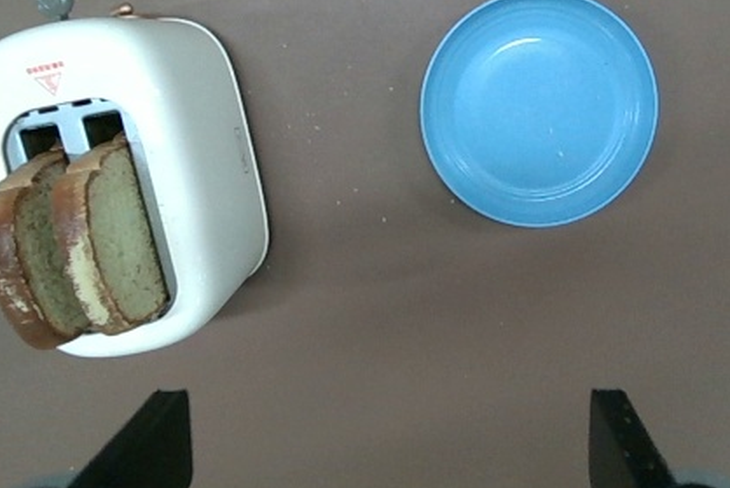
For alignment with the brown crust at (7,280), what lateral step should the arm take, in m? Return JSON. Count right as positive. Answer: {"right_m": -0.222}
What is the fingertip distance to the blue plate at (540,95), in m? Return JSON. Answer: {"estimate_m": 0.440}
Which side would I find the toaster on relative to my fingers, left or right? Return JSON. Answer: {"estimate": "left"}
How far ahead along the tool axis is the toaster from the TCP, in m? Return JSON. Answer: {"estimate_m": 0.264}
Could you estimate how far the brown crust at (7,280) is from the camera, in m? Return JSON. Answer: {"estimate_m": 0.365}
